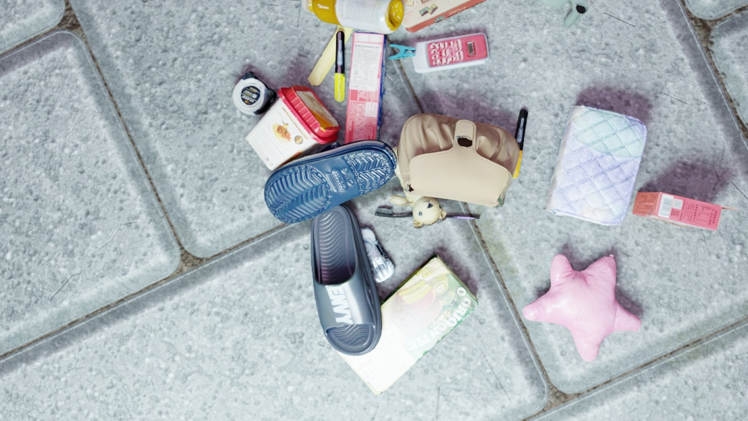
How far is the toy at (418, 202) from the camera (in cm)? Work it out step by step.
Opposite edges: (397, 171), (434, 223)
Actual size parallel to the image plane ~ 11.1 cm
Apparent size = sqrt((434 - 397)**2 + (223 - 171)**2) = 64 px
Focal length ~ 620 px
Depth = focal length * actual size / apparent size = 620 * 11.1 / 64 = 107.5 cm
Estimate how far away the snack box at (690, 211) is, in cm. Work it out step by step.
Opposite edges: (634, 200), (719, 219)
Actual size parallel to the image plane ~ 14.7 cm
Apparent size = sqrt((719 - 634)**2 + (219 - 200)**2) = 87 px
Depth = focal length * actual size / apparent size = 620 * 14.7 / 87 = 104.8 cm
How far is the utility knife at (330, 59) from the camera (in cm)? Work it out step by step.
Opposite edges: (346, 27), (312, 85)
Actual size parallel to the image plane ~ 12.0 cm
Apparent size = sqrt((346 - 312)**2 + (85 - 27)**2) = 67 px
Depth = focal length * actual size / apparent size = 620 * 12.0 / 67 = 111.0 cm
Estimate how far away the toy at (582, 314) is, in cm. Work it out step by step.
Opposite edges: (550, 265), (639, 328)
Actual size parallel to the image plane ~ 18.8 cm
Apparent size = sqrt((639 - 550)**2 + (328 - 265)**2) = 109 px
Depth = focal length * actual size / apparent size = 620 * 18.8 / 109 = 106.9 cm
